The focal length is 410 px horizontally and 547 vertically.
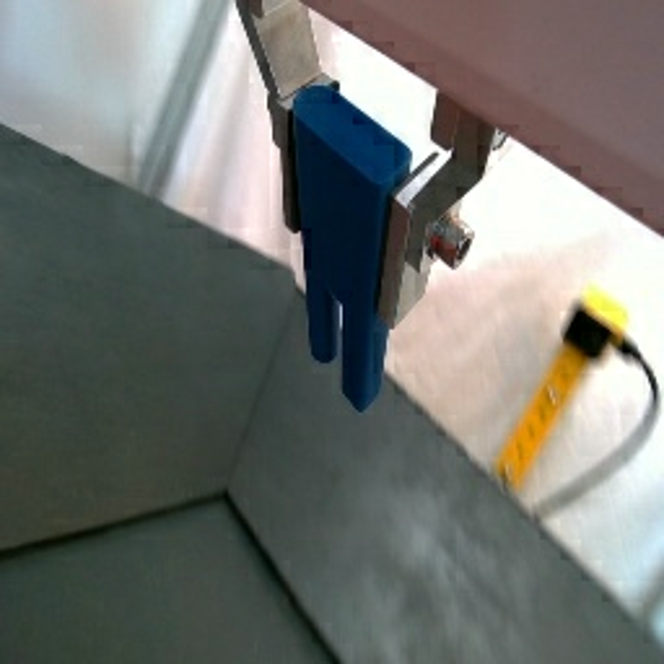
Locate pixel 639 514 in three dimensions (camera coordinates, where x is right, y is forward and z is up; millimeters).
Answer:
(332, 425, -143)

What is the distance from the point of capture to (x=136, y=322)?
33.6 cm

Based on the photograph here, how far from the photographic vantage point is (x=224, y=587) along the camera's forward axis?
0.329m

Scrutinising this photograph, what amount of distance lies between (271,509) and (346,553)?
0.078m

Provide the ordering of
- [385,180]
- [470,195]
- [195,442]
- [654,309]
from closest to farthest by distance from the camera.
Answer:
[385,180] < [195,442] < [654,309] < [470,195]

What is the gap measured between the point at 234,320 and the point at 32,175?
0.204 meters

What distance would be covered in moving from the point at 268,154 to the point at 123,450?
0.530m

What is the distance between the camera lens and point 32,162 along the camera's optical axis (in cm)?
28.1

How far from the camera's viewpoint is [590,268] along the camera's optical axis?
1.480ft

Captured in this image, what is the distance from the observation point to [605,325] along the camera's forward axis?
39.4 cm

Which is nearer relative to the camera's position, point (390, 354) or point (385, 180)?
point (385, 180)

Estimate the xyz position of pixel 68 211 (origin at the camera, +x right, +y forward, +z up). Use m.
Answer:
(-0.189, 0.298, 0.069)

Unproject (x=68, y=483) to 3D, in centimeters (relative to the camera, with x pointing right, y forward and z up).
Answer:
(-17.6, 27.7, -7.7)

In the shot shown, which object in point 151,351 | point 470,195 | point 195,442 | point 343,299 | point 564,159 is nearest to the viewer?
point 564,159

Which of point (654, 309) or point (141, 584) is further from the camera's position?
point (654, 309)

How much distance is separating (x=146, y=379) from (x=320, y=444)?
18.0 centimetres

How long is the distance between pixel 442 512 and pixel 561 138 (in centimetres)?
36.9

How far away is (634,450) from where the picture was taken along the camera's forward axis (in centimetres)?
42.9

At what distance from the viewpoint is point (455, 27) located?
72 millimetres

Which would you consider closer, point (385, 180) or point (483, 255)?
point (385, 180)

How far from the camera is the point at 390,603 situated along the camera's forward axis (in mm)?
351

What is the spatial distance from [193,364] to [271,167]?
0.429 meters

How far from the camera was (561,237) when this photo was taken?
0.465m
